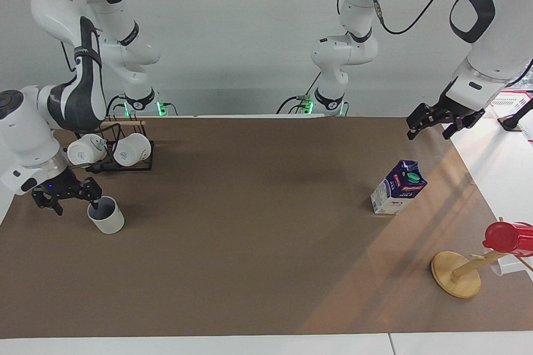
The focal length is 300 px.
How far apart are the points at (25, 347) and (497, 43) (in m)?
1.190
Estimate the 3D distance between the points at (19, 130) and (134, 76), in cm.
69.3
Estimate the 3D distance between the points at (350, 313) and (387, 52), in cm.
152.2
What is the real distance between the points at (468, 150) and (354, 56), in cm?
57.0
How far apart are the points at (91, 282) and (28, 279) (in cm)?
17.4
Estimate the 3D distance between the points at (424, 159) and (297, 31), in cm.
92.9
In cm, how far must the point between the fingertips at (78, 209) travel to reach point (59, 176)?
15.9
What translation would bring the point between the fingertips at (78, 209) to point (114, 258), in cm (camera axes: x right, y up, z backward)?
5.9, -15.2, -8.6
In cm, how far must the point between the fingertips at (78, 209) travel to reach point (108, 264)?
18.8
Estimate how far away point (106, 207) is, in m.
0.935
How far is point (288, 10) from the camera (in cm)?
151.1
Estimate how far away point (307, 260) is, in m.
0.903
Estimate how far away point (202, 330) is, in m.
0.788
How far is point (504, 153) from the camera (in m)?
1.173
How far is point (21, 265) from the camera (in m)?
0.876
